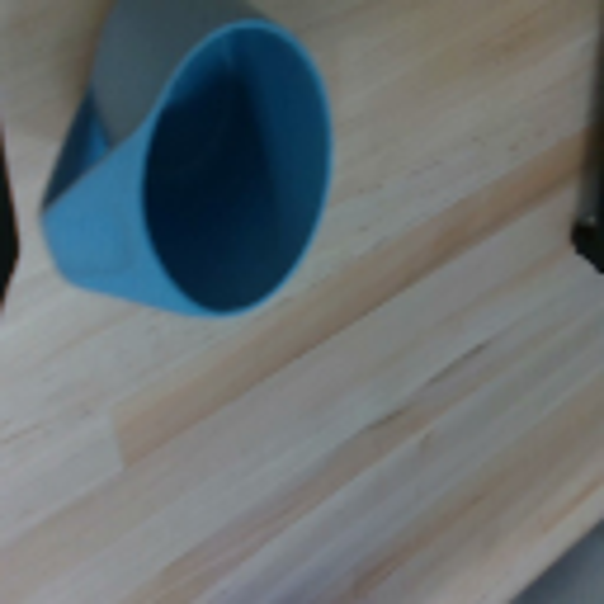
Prompt: Find the blue cup and give the pixel. Write 'absent' for anything that's not in the picture.
Response: (209, 167)

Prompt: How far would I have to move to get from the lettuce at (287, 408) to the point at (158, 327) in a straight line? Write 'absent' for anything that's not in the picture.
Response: absent

